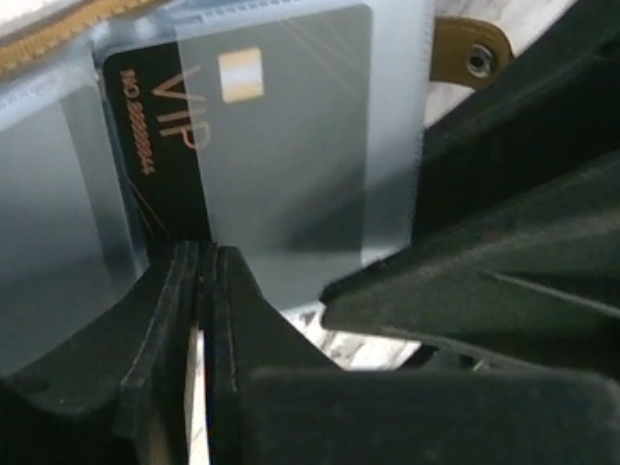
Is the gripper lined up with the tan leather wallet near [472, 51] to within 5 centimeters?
Nope.
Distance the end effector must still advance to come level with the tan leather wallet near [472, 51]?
2.5 inches.
